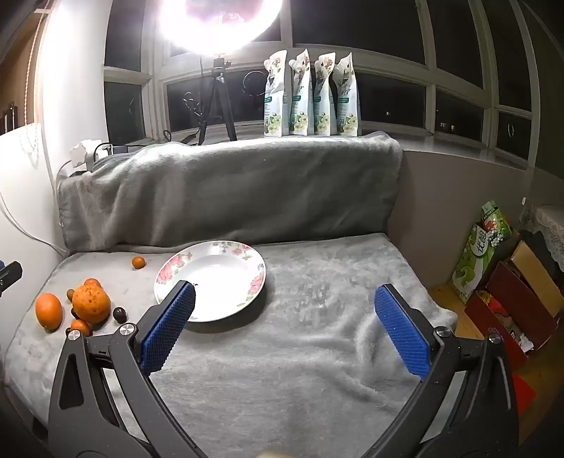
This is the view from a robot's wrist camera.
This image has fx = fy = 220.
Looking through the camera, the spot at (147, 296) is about 29.9 centimetres away.
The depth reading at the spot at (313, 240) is 43.5 centimetres.
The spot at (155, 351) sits 6.3 centimetres from the camera.
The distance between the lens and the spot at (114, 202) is 35.3 centimetres.
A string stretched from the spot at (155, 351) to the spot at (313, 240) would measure 38.8 centimetres.
